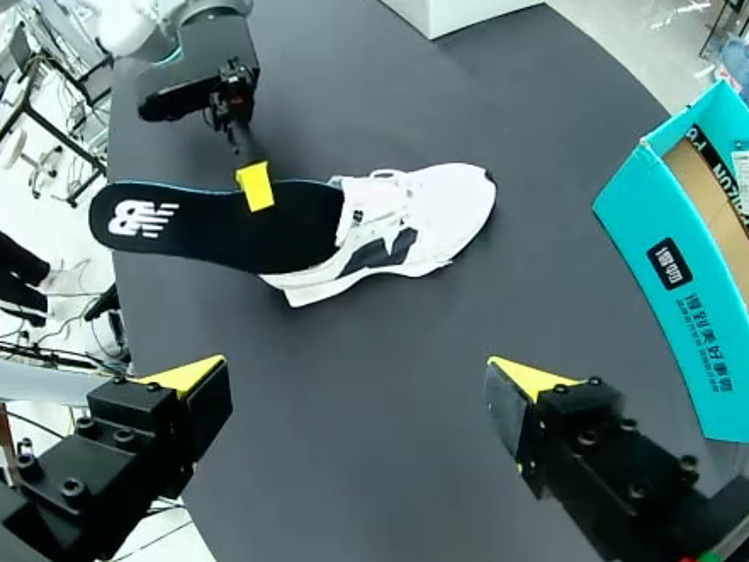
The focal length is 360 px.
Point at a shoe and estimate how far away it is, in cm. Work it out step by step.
Position in the image: (406, 223)
Edge pixels: (365, 178), (388, 272)
Span in pixels = √((388 − 365)² + (272 − 178)²) = 97 px
True span ≈ 10.7 cm
Depth = focal length × true span ÷ span in pixels = 360 × 10.7 ÷ 97 = 39.7 cm
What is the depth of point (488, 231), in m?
0.421
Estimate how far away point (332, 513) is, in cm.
32.7
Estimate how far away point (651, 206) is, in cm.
28.8
